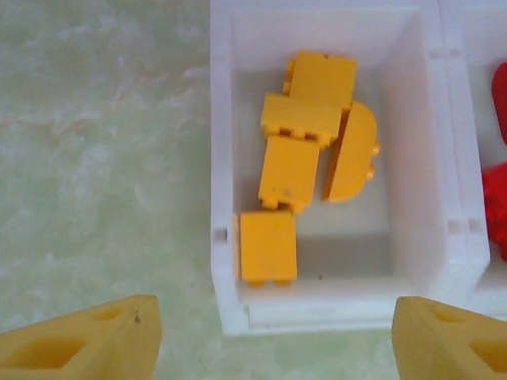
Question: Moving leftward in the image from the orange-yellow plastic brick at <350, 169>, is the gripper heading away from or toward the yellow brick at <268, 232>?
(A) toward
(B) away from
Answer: A

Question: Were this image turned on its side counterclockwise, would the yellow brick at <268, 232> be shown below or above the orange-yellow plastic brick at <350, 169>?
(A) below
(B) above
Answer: A

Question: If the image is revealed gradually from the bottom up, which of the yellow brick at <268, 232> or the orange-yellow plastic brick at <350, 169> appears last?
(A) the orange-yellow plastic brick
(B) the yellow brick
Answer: A

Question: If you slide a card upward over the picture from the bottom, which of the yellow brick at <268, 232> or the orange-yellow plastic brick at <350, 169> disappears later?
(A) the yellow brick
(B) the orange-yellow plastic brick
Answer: B

